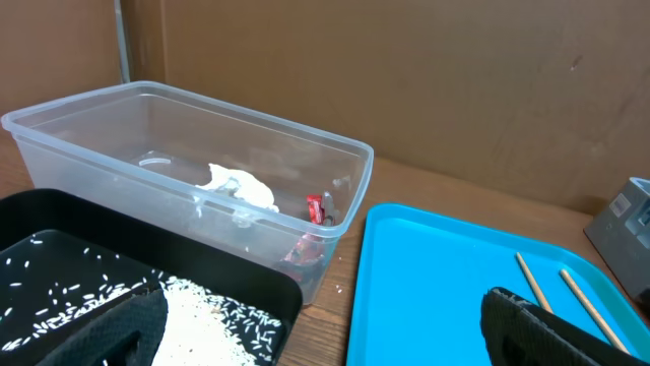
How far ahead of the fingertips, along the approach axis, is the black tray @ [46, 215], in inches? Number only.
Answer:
7.3
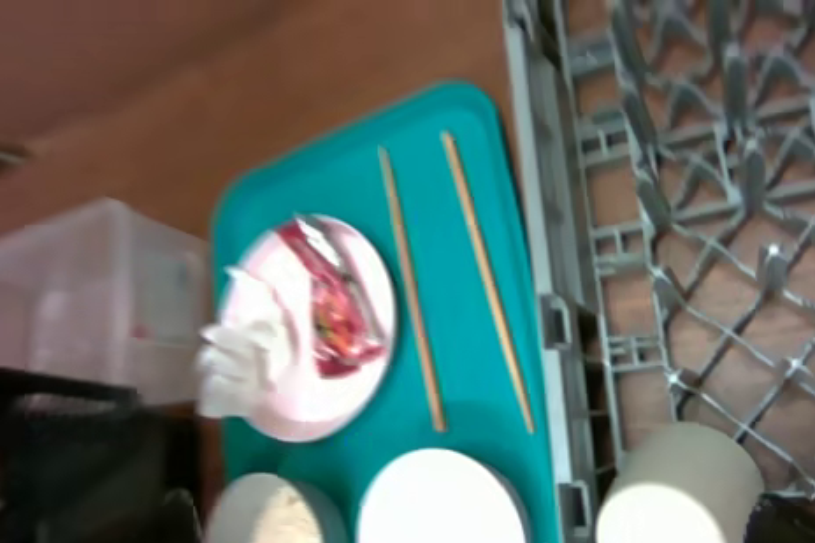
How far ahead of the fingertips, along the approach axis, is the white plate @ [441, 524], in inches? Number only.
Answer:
8.9
